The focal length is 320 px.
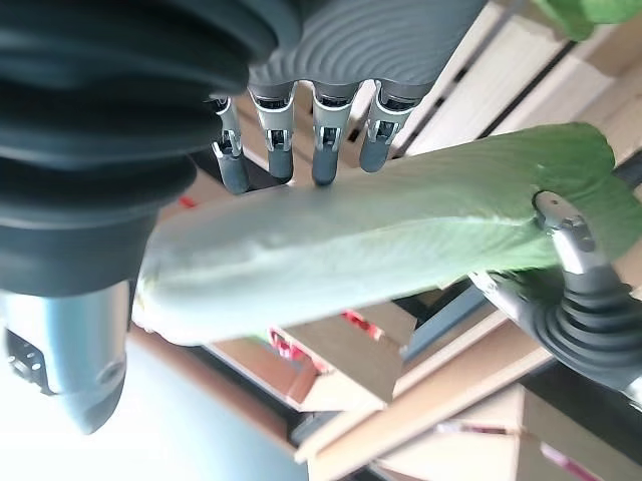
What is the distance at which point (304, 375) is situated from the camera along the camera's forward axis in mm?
806

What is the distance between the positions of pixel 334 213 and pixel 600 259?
157 millimetres

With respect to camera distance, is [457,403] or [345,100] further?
[457,403]

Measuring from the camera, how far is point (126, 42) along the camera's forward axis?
0.153ft

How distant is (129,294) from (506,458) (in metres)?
0.51

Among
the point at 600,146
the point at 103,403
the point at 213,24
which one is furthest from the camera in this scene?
the point at 600,146

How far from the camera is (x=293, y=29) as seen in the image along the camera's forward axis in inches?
2.62

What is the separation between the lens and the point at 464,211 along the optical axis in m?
0.17

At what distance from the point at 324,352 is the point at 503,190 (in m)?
0.32

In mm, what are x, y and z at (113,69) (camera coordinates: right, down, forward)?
(-29, -28, 49)

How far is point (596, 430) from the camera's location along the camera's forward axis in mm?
472

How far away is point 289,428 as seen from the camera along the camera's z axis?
84.0 cm

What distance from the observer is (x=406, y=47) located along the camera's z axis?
0.263 ft

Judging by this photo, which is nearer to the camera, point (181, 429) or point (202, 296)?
point (202, 296)

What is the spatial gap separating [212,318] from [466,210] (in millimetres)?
146

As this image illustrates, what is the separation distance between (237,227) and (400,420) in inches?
21.04

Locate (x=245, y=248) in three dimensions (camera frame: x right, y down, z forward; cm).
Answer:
(-2.9, -0.4, 15.6)

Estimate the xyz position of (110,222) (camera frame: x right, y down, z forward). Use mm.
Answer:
(-38, -6, 64)

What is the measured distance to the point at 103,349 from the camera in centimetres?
8.2

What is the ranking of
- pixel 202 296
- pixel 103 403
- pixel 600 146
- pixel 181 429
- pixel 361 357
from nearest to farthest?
pixel 103 403, pixel 202 296, pixel 600 146, pixel 361 357, pixel 181 429

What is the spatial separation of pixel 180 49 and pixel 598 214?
0.891ft

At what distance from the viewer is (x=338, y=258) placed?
164 mm

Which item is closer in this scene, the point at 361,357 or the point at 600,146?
the point at 600,146
